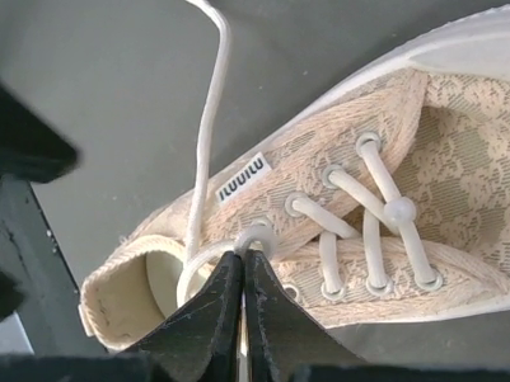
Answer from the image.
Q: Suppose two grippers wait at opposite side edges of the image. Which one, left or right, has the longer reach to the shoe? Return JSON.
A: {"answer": "left"}
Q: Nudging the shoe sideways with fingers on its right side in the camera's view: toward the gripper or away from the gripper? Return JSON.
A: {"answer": "toward the gripper"}
